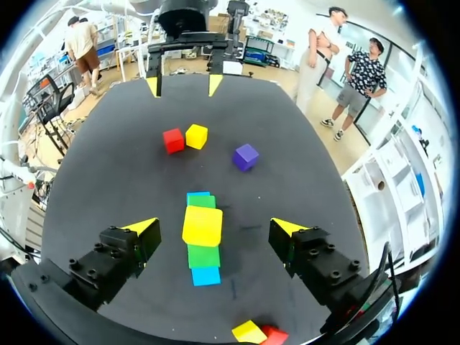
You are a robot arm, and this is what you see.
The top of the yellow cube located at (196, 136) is 29 mm above the table.
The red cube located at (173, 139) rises 28 mm from the table.
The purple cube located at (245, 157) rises 29 mm from the table.
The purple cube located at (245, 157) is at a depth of 243 mm.
